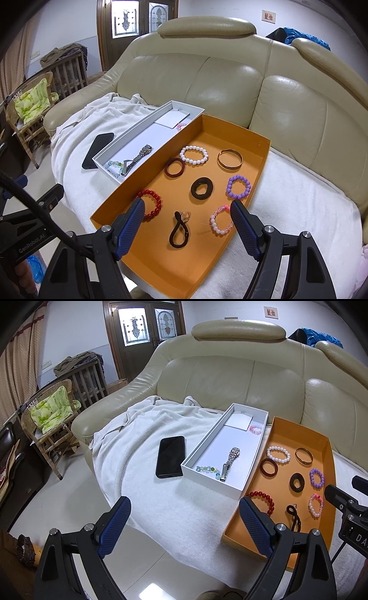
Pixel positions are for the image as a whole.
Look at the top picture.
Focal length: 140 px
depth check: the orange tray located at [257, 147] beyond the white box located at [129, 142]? nope
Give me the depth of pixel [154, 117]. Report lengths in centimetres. approximately 43.9 centimetres
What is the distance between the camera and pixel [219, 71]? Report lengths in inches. approximately 17.1 inches
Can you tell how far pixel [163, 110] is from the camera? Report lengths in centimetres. approximately 46.0 centimetres
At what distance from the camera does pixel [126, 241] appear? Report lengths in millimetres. approximately 77 millimetres
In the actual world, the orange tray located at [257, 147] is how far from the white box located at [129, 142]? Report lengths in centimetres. approximately 35.0 centimetres
